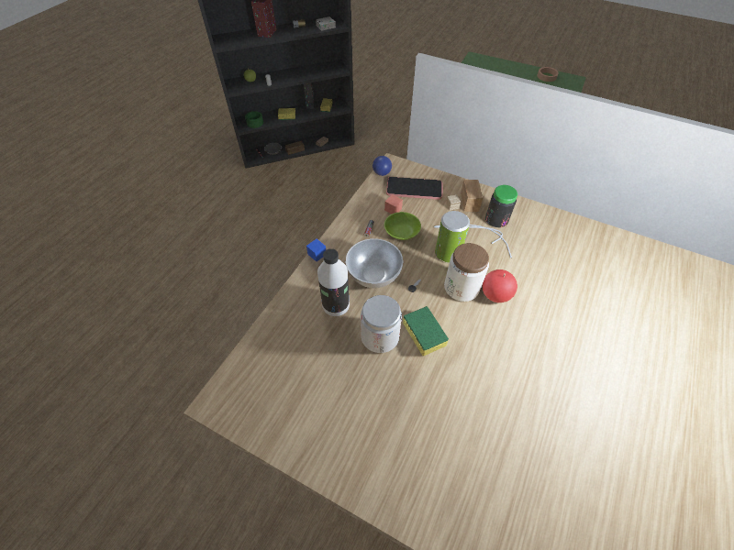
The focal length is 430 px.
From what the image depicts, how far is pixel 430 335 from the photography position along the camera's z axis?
91.3 centimetres

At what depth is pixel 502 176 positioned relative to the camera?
144.7 centimetres

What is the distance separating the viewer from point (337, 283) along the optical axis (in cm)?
88.0

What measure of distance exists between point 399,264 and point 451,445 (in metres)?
0.413

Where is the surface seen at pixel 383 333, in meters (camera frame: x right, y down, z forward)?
(0.032, 0.115, 0.850)

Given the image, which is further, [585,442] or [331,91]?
[331,91]

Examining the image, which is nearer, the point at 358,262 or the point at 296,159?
the point at 358,262

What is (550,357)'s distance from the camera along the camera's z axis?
3.013ft

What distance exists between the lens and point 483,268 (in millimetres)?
913

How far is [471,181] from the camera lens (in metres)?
1.178

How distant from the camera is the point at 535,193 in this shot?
4.711 feet

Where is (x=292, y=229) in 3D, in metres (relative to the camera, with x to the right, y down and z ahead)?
(-0.414, -0.251, 2.377)

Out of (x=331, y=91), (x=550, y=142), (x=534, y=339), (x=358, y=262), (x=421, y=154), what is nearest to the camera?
(x=534, y=339)

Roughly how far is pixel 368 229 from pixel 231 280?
4.144 feet

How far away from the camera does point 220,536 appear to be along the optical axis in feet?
4.936

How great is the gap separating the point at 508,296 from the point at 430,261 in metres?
0.212

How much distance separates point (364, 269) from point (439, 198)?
1.074ft
